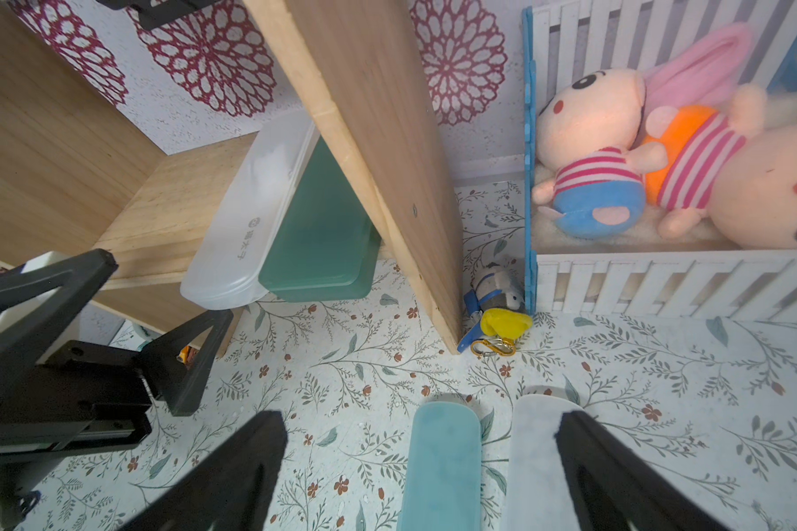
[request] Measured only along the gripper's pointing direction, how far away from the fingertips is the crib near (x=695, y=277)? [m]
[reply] About 0.172 meters
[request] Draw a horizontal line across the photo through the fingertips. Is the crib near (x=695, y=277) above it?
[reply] Yes
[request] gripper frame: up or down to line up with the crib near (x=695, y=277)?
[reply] Down
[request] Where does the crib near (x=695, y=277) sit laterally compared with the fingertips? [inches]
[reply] Right by 9.7 inches
